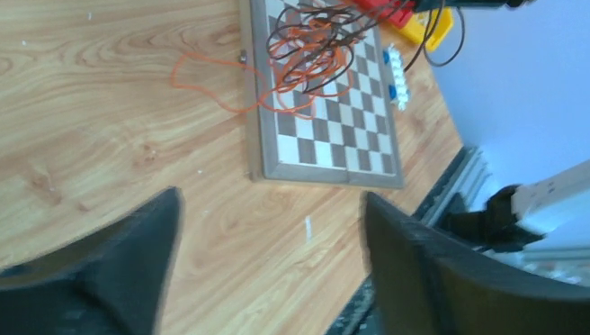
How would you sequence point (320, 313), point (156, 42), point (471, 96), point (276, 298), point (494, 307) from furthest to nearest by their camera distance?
point (471, 96), point (320, 313), point (276, 298), point (156, 42), point (494, 307)

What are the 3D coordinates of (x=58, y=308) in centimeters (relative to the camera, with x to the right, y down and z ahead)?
(-4.0, 2.4, 6.3)

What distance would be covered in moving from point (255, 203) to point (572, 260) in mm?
853

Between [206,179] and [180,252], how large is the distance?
7.6 centimetres

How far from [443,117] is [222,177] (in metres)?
0.606

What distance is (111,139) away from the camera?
0.327 metres

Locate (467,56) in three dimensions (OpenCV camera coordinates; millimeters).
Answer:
(383, -249, 879)

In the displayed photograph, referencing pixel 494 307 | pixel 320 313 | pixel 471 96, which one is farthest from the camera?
pixel 471 96

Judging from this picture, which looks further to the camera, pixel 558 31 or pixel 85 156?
pixel 558 31

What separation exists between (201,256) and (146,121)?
13.7 centimetres

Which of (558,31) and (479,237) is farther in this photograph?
(558,31)

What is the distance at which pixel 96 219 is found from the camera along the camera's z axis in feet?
1.004

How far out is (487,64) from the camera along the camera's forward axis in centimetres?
86.4

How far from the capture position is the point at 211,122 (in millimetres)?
407

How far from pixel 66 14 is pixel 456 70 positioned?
0.821 meters

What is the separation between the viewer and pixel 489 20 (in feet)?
2.707

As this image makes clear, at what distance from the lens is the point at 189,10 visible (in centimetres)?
41.5

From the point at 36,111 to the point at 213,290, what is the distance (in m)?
0.218

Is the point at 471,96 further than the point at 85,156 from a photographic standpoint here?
Yes

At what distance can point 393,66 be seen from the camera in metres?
0.670

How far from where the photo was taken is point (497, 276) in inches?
3.00

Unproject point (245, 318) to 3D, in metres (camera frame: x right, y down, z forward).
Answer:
(-0.049, 0.150, 0.389)

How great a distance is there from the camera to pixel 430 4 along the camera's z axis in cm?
23.0
